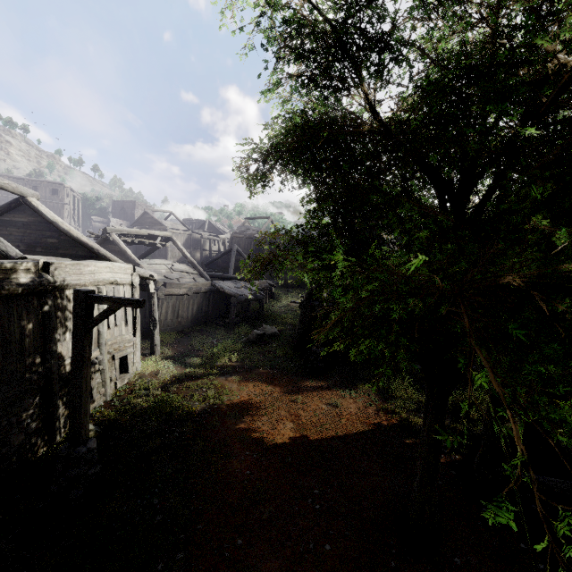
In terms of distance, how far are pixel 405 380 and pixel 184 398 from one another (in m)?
9.56

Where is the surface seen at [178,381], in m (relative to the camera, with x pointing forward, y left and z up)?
(12.53, 4.72, -4.17)

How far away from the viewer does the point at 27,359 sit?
7238mm

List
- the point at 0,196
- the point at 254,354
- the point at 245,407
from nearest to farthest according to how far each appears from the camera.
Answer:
the point at 245,407 → the point at 254,354 → the point at 0,196

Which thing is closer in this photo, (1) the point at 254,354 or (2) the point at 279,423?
(2) the point at 279,423

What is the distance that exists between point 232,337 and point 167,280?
18.8 feet

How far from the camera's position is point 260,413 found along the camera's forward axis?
1072cm

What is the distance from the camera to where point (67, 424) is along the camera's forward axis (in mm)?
8672

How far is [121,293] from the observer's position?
11477 mm

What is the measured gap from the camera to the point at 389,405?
39.1 feet

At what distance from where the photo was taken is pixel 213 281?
72.4ft

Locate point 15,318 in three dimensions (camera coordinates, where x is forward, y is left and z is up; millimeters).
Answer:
(6922, 6543, -790)

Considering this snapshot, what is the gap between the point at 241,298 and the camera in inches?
865

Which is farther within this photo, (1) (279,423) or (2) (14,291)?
(1) (279,423)

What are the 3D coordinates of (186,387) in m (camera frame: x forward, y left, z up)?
(12.06, 4.20, -4.28)

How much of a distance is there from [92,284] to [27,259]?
204 centimetres

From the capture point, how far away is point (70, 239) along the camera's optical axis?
12062 mm

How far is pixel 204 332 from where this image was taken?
19469 mm

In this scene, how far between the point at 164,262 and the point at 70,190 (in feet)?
121

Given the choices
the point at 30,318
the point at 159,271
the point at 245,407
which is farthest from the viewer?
the point at 159,271

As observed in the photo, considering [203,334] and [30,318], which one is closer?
[30,318]

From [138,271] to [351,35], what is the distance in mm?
11692

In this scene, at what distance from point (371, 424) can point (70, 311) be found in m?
10.8
